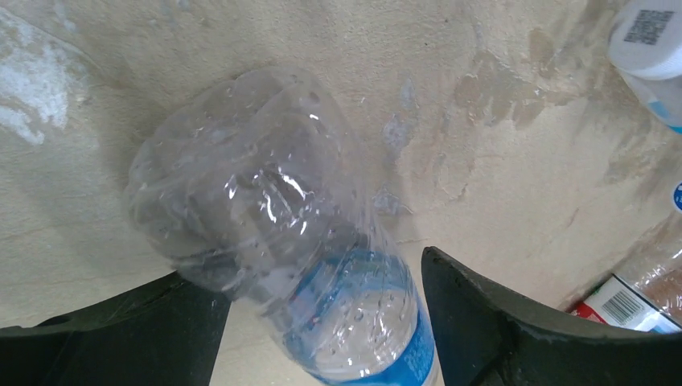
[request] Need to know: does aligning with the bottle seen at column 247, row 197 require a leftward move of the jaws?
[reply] Yep
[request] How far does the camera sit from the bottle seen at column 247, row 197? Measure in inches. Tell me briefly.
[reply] It's about 3.8 inches away.
